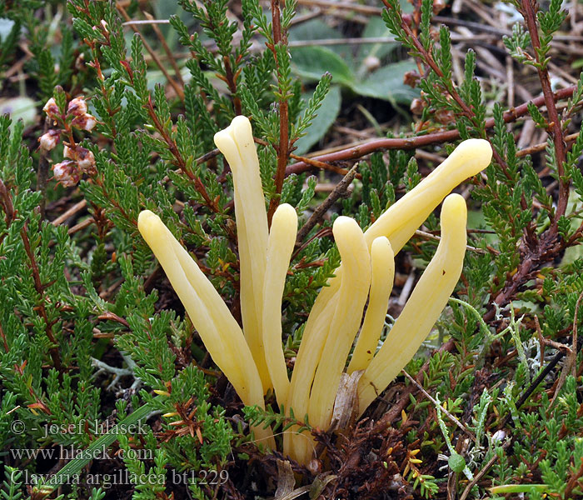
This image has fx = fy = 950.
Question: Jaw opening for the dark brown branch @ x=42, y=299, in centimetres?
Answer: 0.1

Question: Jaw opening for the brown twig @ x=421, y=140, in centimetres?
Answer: 0.2

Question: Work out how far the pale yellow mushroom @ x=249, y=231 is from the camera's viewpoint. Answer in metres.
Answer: 0.147

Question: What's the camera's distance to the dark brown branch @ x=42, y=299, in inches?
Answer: 6.5

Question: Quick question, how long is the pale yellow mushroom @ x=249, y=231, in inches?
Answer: 1.7

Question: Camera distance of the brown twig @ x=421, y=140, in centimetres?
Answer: 18.9

